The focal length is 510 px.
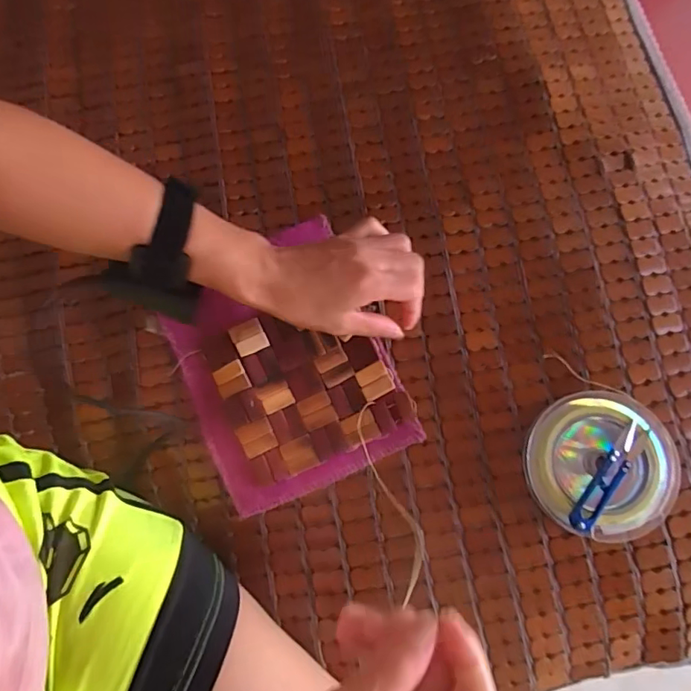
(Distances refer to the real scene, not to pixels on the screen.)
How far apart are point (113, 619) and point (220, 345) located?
22.1 centimetres

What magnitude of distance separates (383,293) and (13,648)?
31.8cm

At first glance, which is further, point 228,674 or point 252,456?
point 252,456

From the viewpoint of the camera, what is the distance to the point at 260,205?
1.607 feet

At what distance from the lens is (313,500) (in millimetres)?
434

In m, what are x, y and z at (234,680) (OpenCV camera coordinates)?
(-0.078, 0.235, 0.357)

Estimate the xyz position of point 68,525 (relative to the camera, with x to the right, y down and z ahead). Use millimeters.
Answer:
(-202, 131, 370)

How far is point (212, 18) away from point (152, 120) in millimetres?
134

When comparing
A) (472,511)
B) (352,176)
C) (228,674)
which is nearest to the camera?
(228,674)

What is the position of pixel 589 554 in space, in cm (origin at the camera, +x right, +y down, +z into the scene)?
(19.7, 16.8, 40.9)

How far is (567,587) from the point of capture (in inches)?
16.03

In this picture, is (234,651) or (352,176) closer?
(234,651)

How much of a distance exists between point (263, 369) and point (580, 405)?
0.886 feet

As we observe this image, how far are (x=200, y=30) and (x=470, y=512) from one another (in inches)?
21.42

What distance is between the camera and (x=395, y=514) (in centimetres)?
42.7

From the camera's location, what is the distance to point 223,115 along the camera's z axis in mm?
511

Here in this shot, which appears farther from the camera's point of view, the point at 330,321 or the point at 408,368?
the point at 408,368

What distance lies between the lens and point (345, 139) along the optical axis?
495mm

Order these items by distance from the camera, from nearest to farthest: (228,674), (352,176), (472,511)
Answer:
1. (228,674)
2. (472,511)
3. (352,176)

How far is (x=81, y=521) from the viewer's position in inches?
14.85

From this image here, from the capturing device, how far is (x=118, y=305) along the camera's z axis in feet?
1.54

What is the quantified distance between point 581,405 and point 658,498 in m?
0.09

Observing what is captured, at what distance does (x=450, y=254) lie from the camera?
0.47m
